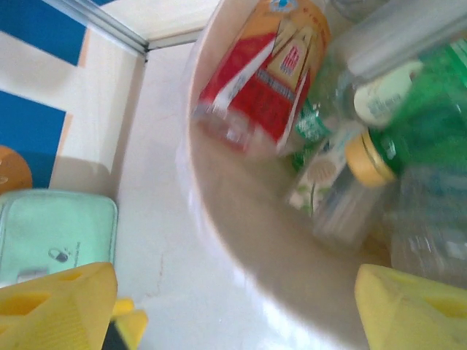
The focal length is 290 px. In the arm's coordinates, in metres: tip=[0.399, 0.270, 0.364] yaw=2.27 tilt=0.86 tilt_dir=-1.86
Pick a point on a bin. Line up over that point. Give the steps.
Bin: at (300, 284)
Going straight down, the gripper lands at: (327, 258)
Gap right in the picture ≈ -0.007 m
Gap up in the picture ≈ -0.013 m
Picture right, in the arm's axes = (cos(yaw), sin(yaw)) = (cos(2.27), sin(2.27)) = (-0.644, 0.765)
Picture up, in the arm's axes = (-sin(yaw), cos(yaw)) = (-0.765, -0.644)
Move = gap right · picture right + gap up · picture up = -0.007 · (-0.644, 0.765) + (-0.013) · (-0.765, -0.644) = (0.014, 0.003) m
Target = tip + move = (0.399, 0.270) + (0.014, 0.003) = (0.413, 0.273) m
Distance to move = √(0.014² + 0.003²) = 0.014 m
Lined up to begin with (within 0.02 m)? 0.014 < 0.02, so yes
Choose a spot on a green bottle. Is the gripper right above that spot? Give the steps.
Green bottle: at (425, 133)
Going straight down, the gripper lands at: (327, 258)
Gap right in the picture ≈ 0.060 m
Gap up in the picture ≈ 0.064 m
Picture right, in the arm's axes = (cos(yaw), sin(yaw)) = (cos(2.27), sin(2.27)) = (-0.644, 0.765)
Picture up, in the arm's axes = (-sin(yaw), cos(yaw)) = (-0.765, -0.644)
Move = gap right · picture right + gap up · picture up = 0.060 · (-0.644, 0.765) + 0.064 · (-0.765, -0.644) = (-0.088, 0.005) m
Target = tip + move = (0.399, 0.270) + (-0.088, 0.005) = (0.311, 0.275) m
Distance to move = √((-0.088)² + 0.005²) = 0.088 m
Lined up (within 0.02 m)? 0.088 ≥ 0.02, so no
